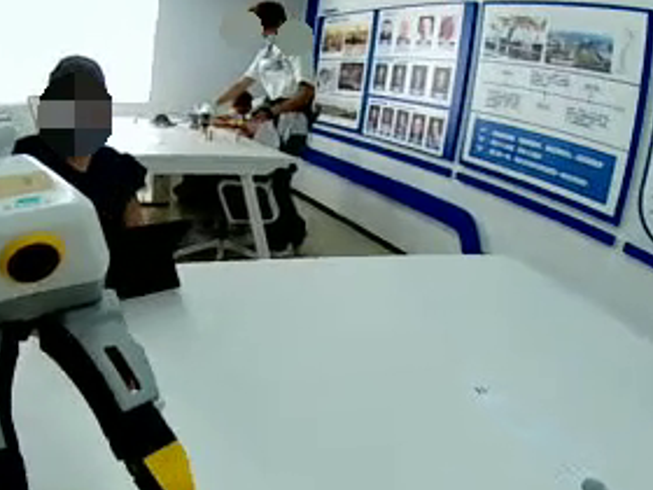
**The spot at (x=73, y=318) and the spot at (x=197, y=134): how much farther off is the second one?
Options: 2.9 metres | 1.6 metres**
2.9 metres

**Checking: how far is the spot at (x=241, y=73) from my camera right now?
Options: 4.7 metres | 2.9 metres**
4.7 metres

**Of the spot at (x=598, y=194) and the spot at (x=61, y=267), which is a longer way from the camera?
Options: the spot at (x=61, y=267) | the spot at (x=598, y=194)**
the spot at (x=598, y=194)

**Is the spot at (x=73, y=29) more than 2.3 metres from where the picture was taken?
Options: No | Yes**
Yes

**Guess how far the spot at (x=243, y=360) is from the lens.
Options: 0.6 metres | 2.2 metres | 1.1 metres | 4.2 metres**
0.6 metres

